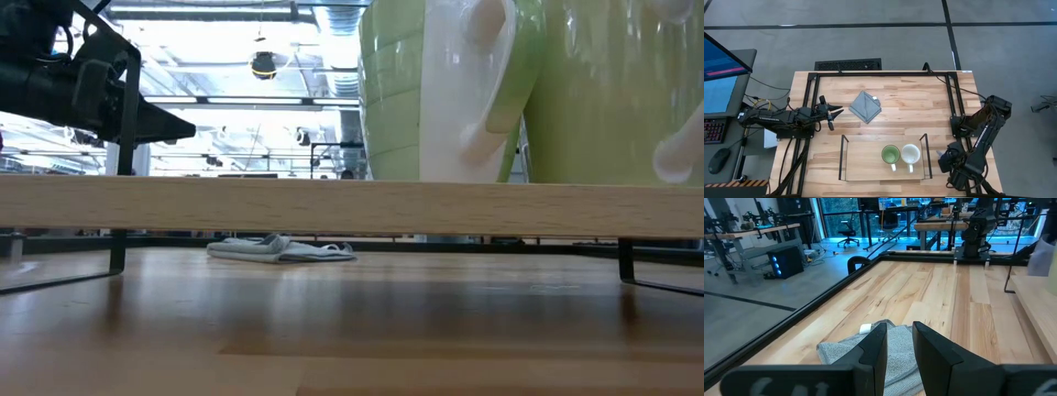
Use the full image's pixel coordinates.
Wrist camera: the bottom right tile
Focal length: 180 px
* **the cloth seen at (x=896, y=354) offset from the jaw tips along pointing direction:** 5 inches
